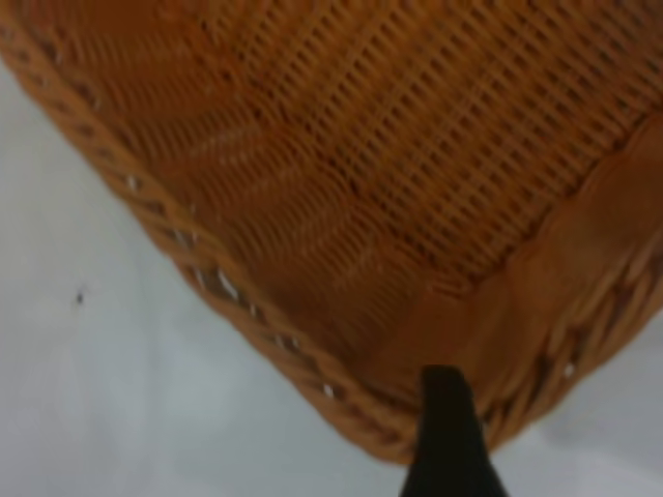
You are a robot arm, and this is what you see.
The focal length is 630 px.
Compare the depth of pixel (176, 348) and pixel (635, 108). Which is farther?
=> pixel (176, 348)
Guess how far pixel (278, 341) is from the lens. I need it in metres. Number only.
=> 0.173
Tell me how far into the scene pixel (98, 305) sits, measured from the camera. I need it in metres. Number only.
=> 0.306
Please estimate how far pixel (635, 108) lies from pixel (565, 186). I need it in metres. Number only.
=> 0.034
